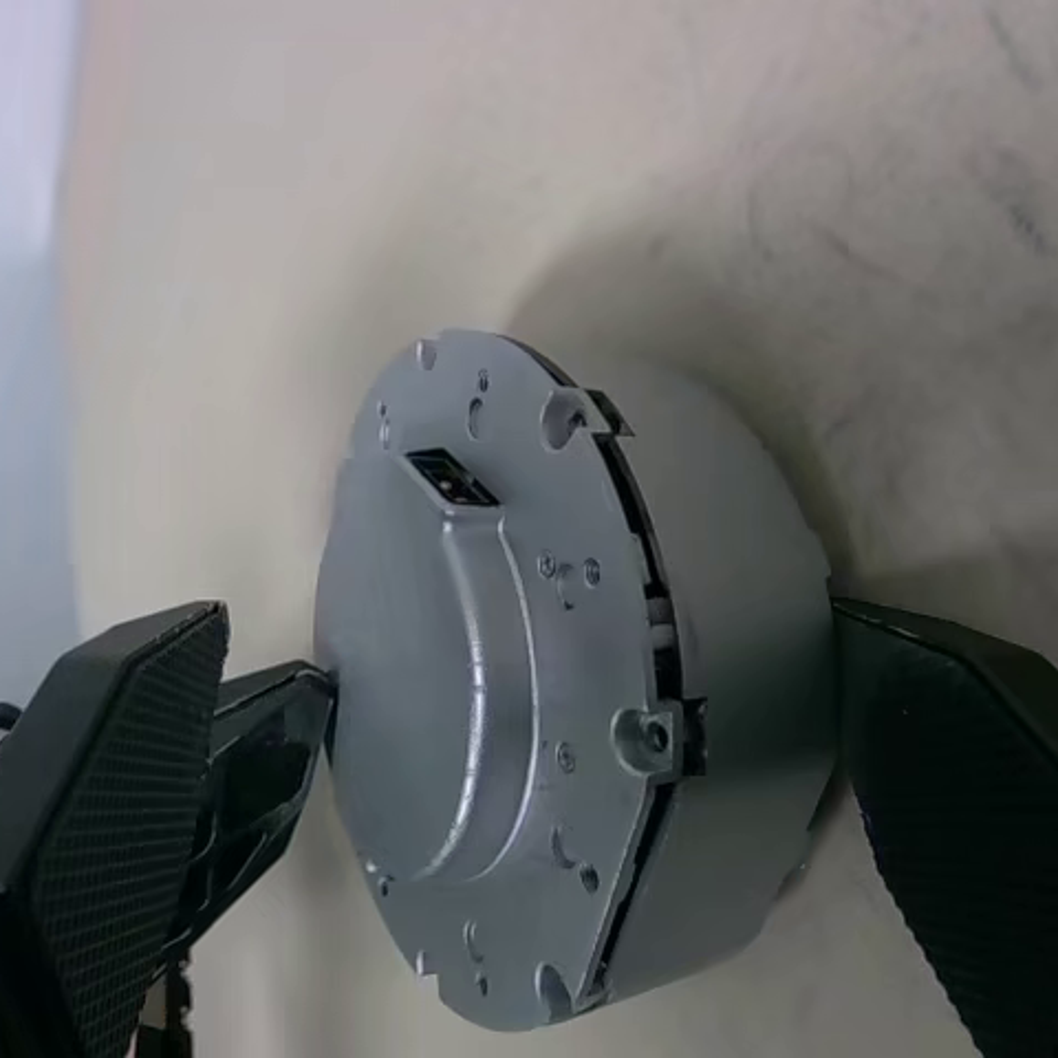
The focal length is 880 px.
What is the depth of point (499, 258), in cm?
16.6
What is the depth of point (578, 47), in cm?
14.4
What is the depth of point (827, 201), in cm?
10.5
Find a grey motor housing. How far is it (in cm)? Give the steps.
Location: (574, 616)
Edge pixels: (562, 373), (590, 1009)
Apparent size = √((590 − 562)² + (1009 − 373)²) = 637 px
Physical size ≈ 6.5 cm
Depth = focal length × physical size / apparent size = 880 × 6.5 / 637 = 9.0 cm
